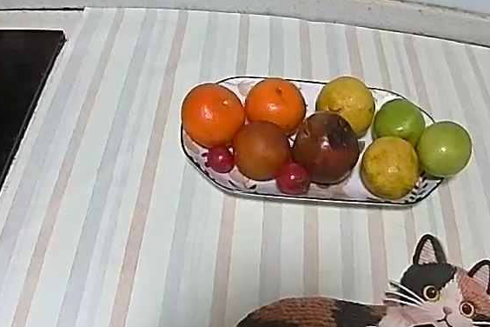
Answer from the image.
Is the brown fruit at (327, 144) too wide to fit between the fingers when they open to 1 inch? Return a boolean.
True
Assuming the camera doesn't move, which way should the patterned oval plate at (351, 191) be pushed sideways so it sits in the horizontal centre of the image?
left
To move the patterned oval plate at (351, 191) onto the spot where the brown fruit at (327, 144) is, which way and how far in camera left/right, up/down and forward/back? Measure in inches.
1.4 left; 1.7 up; 1.4 back
